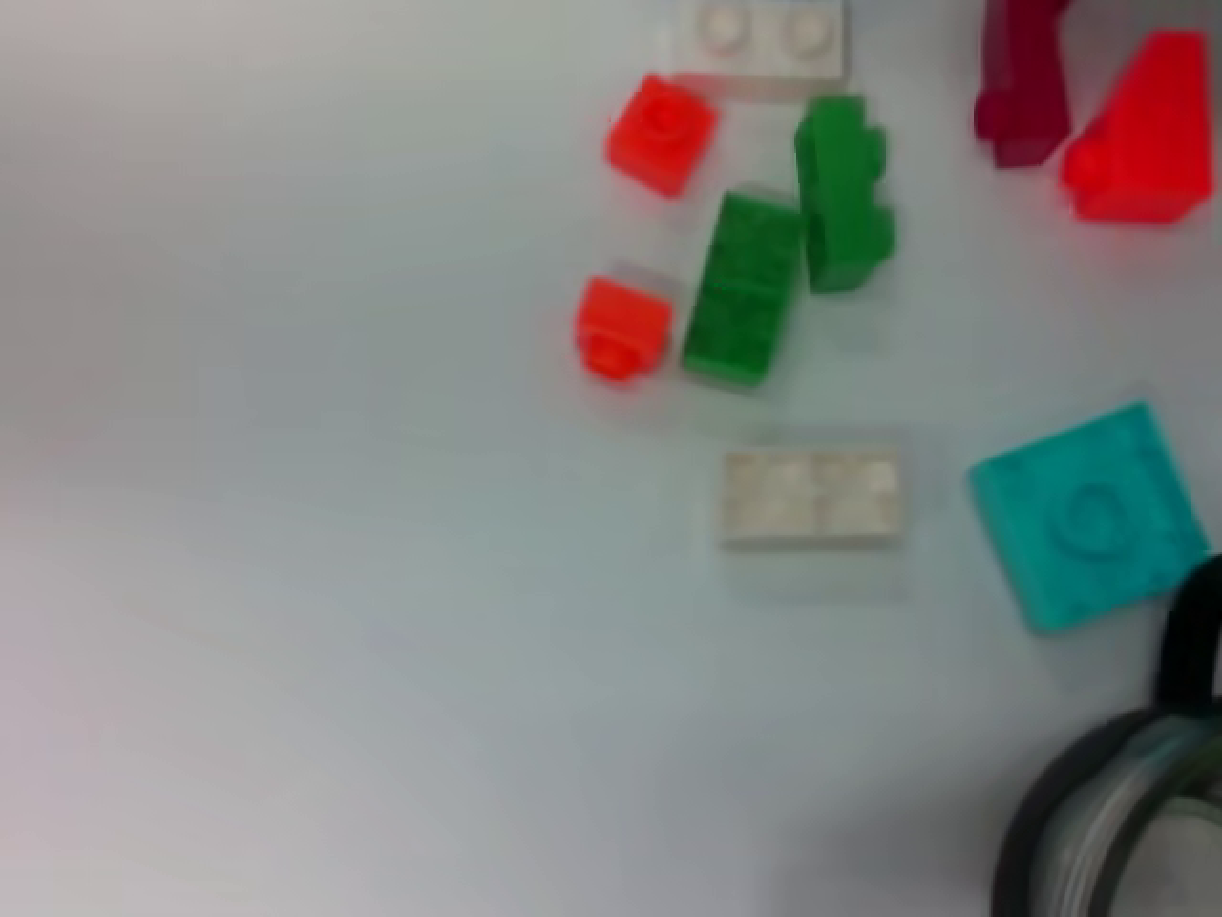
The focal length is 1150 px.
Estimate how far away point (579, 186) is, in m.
0.214
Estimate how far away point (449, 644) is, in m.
0.198
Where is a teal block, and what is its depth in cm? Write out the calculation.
Position in the image: (1089, 516)
Endpoints: (1000, 555), (1182, 486)
Size in the image = √((1182 - 1000)² + (555 - 486)²) = 195 px
Real size ≈ 3.3 cm
Depth = focal length × real size / size in the image = 1150 × 3.3 / 195 = 19.5 cm
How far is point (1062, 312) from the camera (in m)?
0.214
